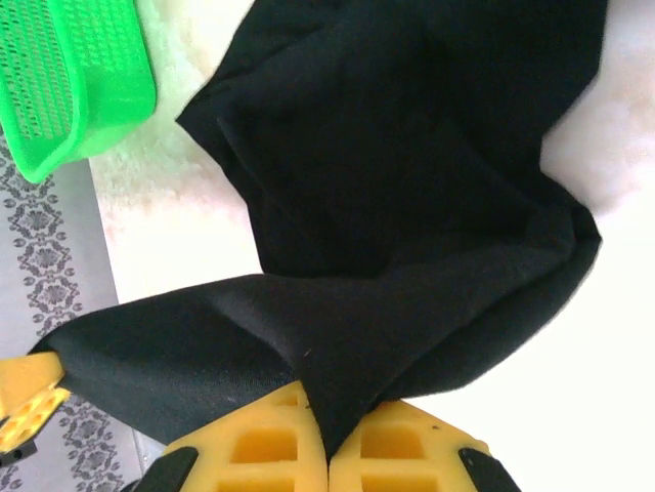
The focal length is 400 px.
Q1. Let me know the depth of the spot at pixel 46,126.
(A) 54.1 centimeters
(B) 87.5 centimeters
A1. (A)

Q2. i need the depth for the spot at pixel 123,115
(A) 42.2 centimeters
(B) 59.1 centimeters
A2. (A)

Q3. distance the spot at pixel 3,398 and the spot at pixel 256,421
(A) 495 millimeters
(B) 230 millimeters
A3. (B)

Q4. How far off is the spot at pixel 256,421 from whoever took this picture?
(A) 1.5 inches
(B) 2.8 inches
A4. (B)

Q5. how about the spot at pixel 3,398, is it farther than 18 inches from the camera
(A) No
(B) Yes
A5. (A)

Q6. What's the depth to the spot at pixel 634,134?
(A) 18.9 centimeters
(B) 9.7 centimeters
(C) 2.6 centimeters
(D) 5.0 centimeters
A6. (A)

